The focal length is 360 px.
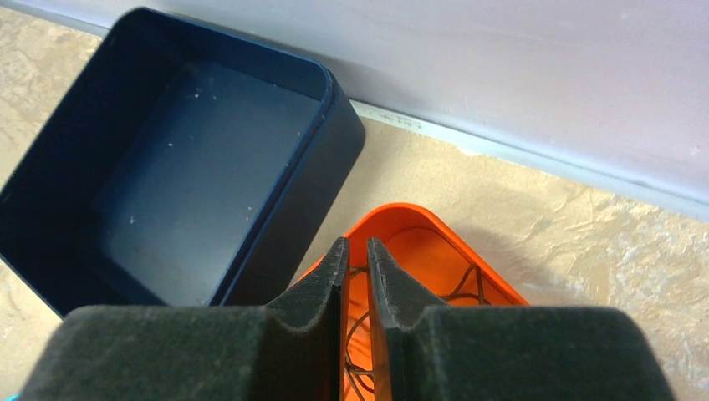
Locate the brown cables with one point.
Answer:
[468,288]

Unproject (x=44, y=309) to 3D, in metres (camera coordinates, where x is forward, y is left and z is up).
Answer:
(0.272, 0.240, -0.078)

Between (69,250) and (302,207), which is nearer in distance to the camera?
(302,207)

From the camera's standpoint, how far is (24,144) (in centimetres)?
33.4

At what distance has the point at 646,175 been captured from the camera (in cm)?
17.8

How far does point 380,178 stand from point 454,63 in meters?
0.083

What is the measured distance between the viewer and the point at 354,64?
205mm

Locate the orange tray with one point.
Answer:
(418, 230)

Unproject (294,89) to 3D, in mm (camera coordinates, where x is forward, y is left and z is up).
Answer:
(253, 47, 81)

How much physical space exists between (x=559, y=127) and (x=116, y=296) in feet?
0.961

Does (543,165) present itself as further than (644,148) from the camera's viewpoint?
Yes

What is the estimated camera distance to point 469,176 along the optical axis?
210mm

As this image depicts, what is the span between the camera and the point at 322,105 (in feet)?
0.588

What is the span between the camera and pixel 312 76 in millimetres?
207

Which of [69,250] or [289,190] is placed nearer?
[289,190]

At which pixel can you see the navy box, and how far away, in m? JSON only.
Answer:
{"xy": [184, 158], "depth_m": 0.272}

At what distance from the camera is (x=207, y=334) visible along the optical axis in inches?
1.27

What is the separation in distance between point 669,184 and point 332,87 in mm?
172

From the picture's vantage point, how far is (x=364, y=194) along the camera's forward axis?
225mm
